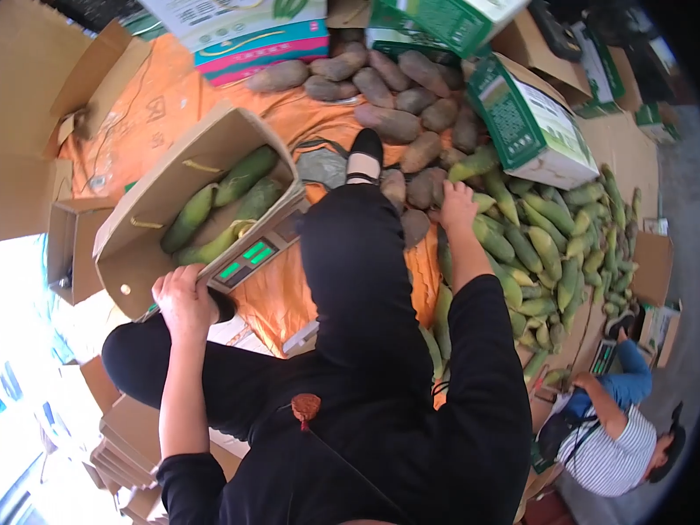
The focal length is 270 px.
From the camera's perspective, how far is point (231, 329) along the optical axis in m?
0.72

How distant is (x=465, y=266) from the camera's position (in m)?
0.39

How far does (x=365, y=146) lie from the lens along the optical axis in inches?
24.34

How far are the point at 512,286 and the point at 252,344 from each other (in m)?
0.75

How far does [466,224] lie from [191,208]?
0.54 m

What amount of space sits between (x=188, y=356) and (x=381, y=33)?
77.6 centimetres

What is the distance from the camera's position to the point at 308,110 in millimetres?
624

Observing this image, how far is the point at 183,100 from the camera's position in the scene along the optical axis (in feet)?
1.87

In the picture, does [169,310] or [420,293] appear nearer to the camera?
[169,310]

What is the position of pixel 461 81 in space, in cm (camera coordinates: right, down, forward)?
(33.1, -50.1, 58.1)

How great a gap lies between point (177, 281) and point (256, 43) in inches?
22.51

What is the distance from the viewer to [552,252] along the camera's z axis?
23.10 inches

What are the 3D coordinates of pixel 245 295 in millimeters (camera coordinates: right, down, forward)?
(-287, 93, 698)

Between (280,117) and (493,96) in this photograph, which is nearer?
(493,96)

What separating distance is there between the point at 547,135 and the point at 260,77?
0.67 m

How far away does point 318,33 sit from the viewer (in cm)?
46.1

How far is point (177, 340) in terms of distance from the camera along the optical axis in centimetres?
29.6

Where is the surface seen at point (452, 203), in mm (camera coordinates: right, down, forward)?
(222, -124, 537)

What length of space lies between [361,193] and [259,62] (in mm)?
564

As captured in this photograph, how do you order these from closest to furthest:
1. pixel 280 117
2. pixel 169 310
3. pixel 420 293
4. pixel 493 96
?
pixel 169 310
pixel 493 96
pixel 280 117
pixel 420 293

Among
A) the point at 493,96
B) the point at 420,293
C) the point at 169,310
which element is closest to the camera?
the point at 169,310

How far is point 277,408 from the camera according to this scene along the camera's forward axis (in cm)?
33.6

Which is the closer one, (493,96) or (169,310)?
(169,310)
